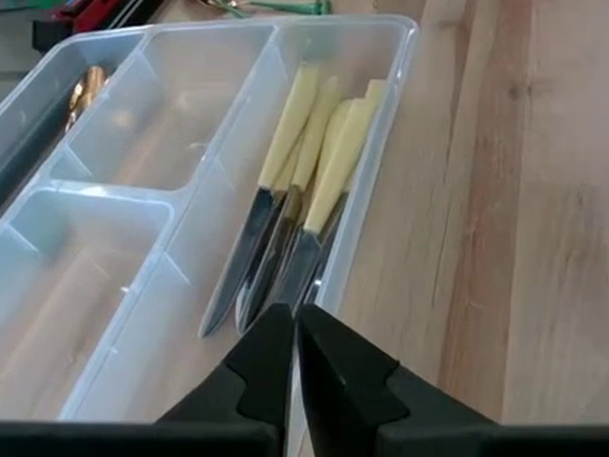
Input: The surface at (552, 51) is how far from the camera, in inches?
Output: The camera is 15.0 inches from the surface at (552, 51).
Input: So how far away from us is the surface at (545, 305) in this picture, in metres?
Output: The surface at (545, 305) sits about 0.258 metres away.
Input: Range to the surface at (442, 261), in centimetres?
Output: I'd say 28.4 centimetres.
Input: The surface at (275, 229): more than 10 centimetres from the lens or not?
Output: yes
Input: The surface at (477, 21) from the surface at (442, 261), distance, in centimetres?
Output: About 25.0 centimetres, straight-line.
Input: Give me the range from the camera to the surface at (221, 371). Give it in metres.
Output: Its depth is about 0.070 metres.
